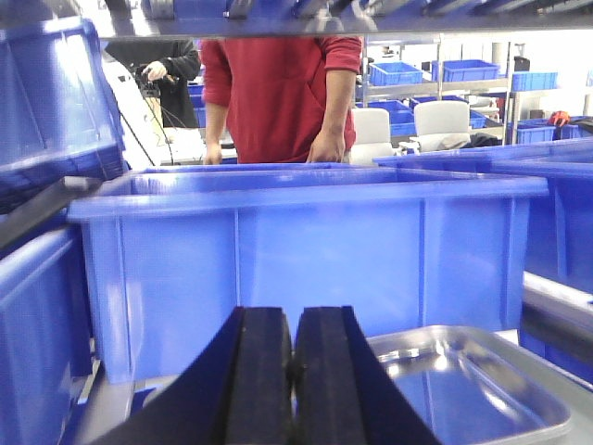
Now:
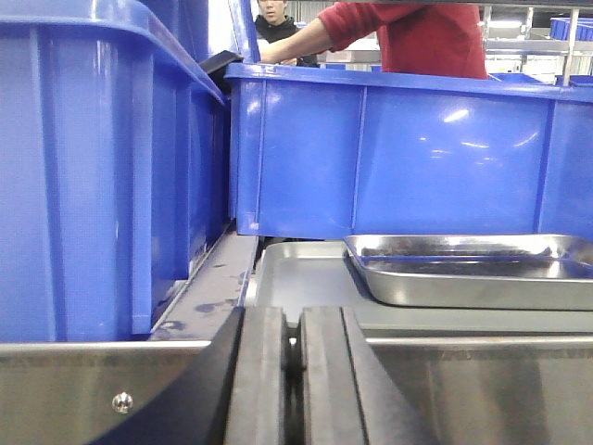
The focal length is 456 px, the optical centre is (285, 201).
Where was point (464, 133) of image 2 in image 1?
[344, 238]
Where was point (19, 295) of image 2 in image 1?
out of view
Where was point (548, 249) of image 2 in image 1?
[434, 344]
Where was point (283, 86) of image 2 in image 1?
[143, 220]
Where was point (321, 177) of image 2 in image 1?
[198, 308]
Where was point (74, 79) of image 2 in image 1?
out of view
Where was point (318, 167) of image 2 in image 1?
[194, 298]
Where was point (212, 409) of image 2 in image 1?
on the gripper
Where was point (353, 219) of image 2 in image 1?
hidden
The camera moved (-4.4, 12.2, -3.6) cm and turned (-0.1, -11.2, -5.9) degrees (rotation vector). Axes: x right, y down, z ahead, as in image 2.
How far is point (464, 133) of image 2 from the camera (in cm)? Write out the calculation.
Match in image 1: (344, 238)
Lens distortion: small
Corrected for the turn = (344, 238) rotated by (0.1, 11.2, 5.9) degrees = (434, 250)
Parallax in y = 250 - 133 = 117 px
Pixels from centre = 250 - 201 = 49 px
Depth = (focal length · move down - pixels from centre · move ahead) / parallax = (456 · 12.2 - 49 · (-3.6)) / 117 = (5563.2 - (-176.4)) / 117 = 5739.6 / 117 = 49.1 cm
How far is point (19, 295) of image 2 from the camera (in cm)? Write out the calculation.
Match in image 1: out of view, so can't triangulate
Depth by eye ≈ 21.8 cm
